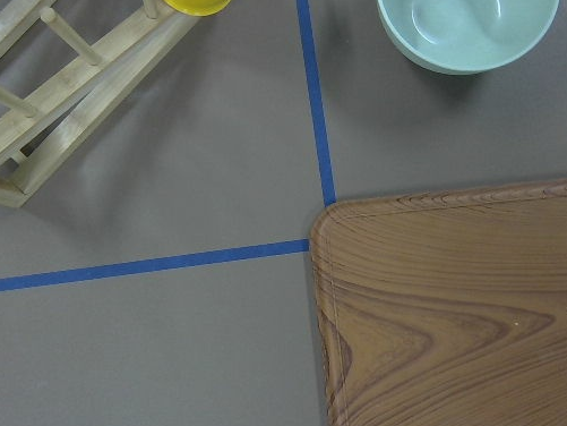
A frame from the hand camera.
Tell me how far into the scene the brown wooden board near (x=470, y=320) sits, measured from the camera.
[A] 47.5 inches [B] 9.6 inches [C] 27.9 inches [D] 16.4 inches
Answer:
D
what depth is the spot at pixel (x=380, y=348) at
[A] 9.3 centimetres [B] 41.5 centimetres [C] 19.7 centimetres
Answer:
B
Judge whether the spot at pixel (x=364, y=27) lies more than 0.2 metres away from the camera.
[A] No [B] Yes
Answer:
B
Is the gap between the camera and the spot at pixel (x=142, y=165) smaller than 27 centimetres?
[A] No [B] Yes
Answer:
A
